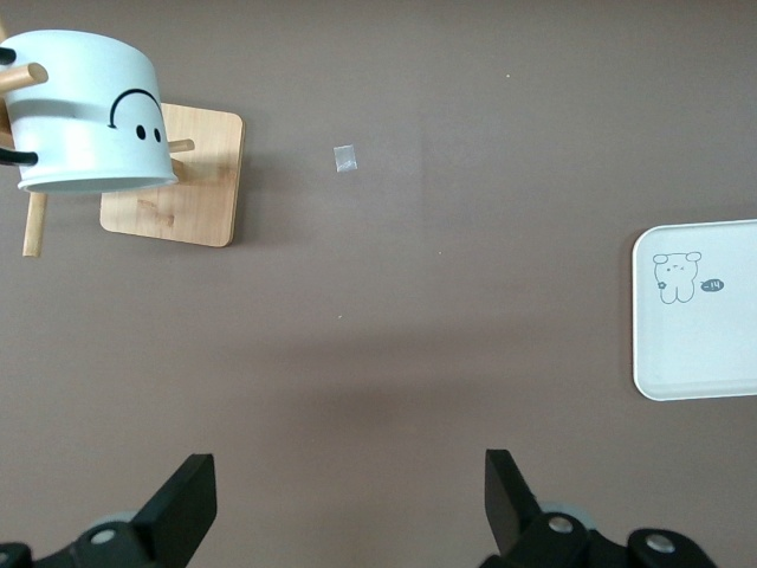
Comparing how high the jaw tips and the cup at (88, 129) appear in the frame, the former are lower.
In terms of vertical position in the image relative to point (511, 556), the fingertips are further up.
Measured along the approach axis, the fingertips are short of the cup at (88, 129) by 5.0 inches.
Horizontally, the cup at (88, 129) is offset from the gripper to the left.
